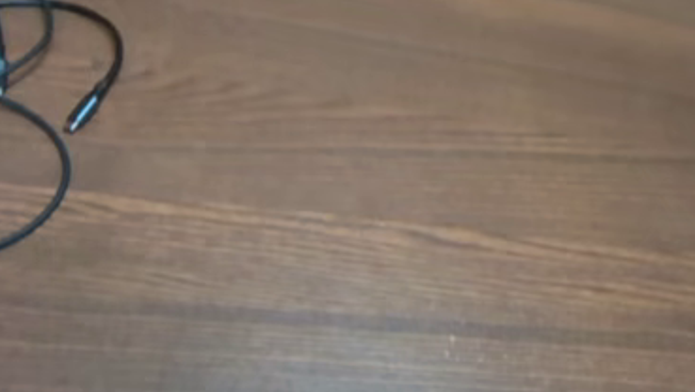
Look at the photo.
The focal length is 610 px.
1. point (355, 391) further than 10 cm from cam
Yes.
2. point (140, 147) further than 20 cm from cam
Yes.
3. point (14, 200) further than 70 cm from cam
No.
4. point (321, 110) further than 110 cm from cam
No.
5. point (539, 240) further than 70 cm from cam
No.
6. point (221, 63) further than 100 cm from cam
No.
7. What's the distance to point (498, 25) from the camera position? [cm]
61.5 cm.
